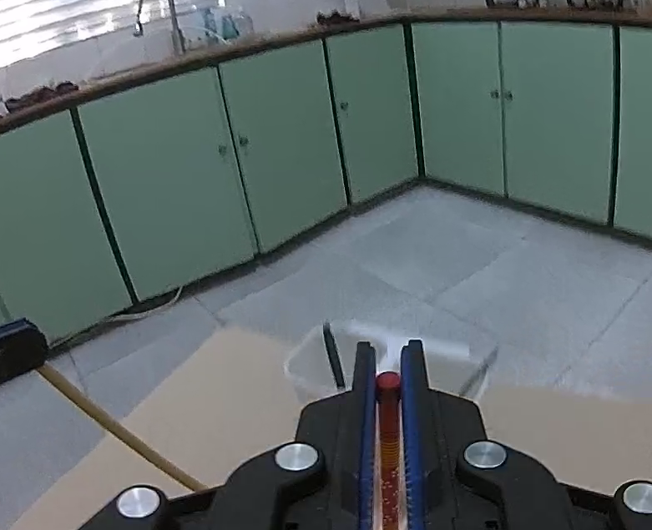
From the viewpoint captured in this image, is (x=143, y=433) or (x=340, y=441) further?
(x=143, y=433)

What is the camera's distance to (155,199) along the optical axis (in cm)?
160.8

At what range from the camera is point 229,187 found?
5.671ft

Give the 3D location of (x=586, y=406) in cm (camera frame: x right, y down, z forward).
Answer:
(25.2, 14.4, 44.6)

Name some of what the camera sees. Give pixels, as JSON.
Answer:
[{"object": "red-topped chopstick", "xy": [390, 457]}]

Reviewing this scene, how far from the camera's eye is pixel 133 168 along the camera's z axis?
1.531 meters

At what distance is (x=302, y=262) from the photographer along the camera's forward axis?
189.3cm

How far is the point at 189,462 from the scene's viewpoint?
48.2 cm

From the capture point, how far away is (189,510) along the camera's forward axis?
0.075m

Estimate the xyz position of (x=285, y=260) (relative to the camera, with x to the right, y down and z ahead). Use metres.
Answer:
(-0.151, -0.015, 1.930)

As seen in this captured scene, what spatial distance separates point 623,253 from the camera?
153.9cm

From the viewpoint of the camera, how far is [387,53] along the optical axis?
1.987m

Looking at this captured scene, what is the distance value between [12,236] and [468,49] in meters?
1.745

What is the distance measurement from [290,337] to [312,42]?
1.060 metres

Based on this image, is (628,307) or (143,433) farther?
(628,307)

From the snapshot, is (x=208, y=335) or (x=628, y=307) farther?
(x=208, y=335)

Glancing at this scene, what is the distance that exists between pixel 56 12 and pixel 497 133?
72.21 inches

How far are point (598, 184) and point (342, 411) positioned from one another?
1788mm
